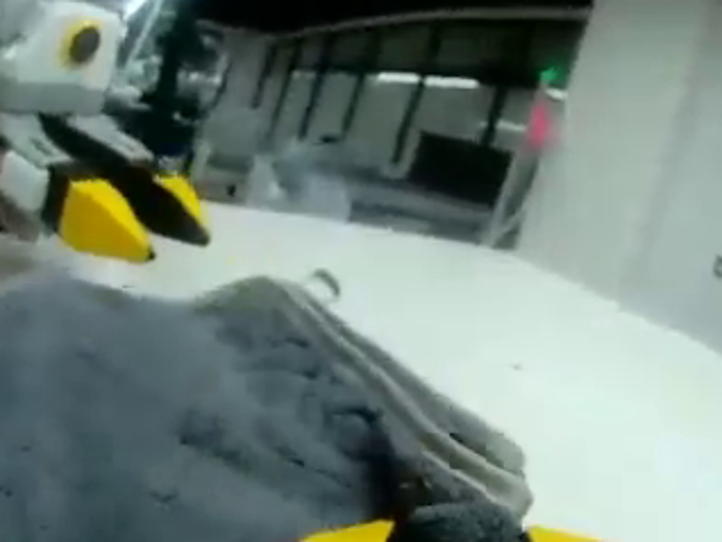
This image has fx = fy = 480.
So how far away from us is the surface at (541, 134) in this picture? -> 2.55m
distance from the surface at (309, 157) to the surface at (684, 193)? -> 2.00m
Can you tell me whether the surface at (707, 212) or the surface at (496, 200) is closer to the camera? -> the surface at (707, 212)
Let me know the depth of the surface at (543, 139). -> 2.56m
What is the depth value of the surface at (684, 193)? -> 2.11m
